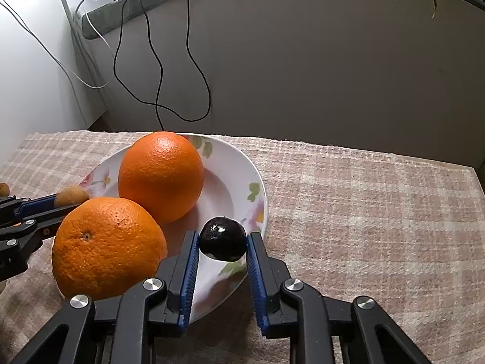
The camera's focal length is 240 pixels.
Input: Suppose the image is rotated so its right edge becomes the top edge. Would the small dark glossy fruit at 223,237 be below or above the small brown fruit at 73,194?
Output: Above.
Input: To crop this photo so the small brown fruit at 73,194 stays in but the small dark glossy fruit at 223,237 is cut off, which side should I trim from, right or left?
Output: Right.
